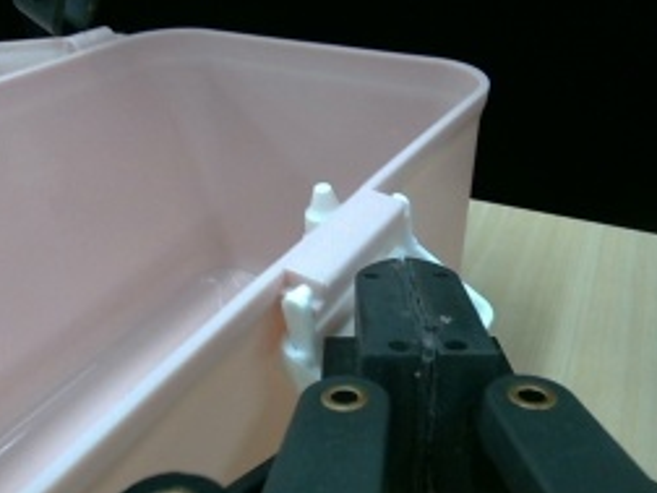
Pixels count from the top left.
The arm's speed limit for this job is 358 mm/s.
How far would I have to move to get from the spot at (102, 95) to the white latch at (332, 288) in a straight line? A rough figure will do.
Roughly 19 centimetres in a straight line.
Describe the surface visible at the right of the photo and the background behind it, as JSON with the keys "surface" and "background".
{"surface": "light wood-look tabletop", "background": "black"}
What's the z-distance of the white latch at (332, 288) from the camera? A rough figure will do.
Close to 8 centimetres.
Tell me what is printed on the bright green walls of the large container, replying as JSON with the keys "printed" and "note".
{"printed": null, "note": "The container's walls are pale pink, not bright green, and no printing is visible on them."}
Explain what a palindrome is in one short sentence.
A palindrome is a word or phrase that reads the same forwards and backwards.
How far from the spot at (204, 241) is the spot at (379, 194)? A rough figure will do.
About 21 centimetres apart.
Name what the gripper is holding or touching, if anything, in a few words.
A white plastic clip-like part
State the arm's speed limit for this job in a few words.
358 mm/s
